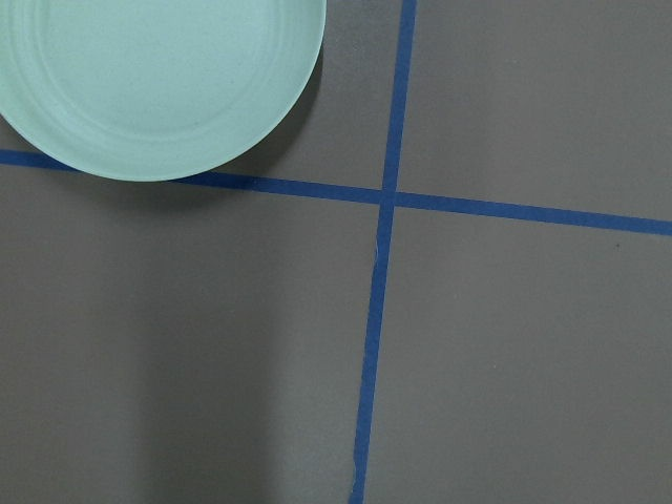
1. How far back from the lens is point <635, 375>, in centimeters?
35.3 centimeters.
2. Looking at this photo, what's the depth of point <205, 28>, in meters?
0.332 meters.
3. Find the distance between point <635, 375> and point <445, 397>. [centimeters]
14.1 centimeters.
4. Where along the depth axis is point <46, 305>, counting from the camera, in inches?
13.2 inches.
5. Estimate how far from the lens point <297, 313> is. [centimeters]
34.2 centimeters.
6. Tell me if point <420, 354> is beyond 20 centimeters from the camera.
Yes.
